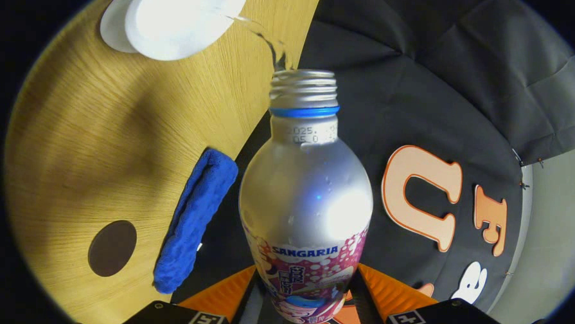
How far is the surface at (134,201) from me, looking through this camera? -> 196 millimeters
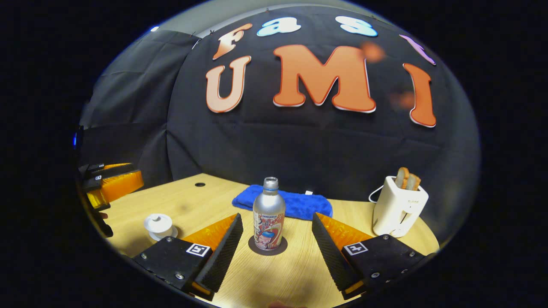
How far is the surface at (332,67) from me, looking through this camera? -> 300 millimeters
